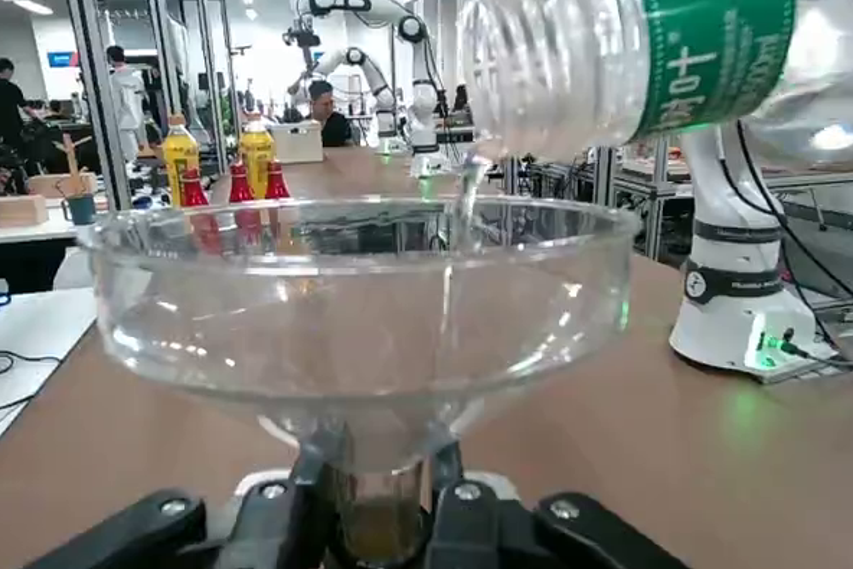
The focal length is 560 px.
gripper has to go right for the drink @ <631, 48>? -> Yes.
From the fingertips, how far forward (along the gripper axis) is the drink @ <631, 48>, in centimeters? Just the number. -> 3.1
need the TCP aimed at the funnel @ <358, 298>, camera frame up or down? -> up
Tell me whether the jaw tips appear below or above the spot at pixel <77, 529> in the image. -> Above.
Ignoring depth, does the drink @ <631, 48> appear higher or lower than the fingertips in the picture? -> Higher.
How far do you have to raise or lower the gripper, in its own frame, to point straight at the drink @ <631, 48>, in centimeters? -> up 11.4
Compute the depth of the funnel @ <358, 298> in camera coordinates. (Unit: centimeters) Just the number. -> 8.7
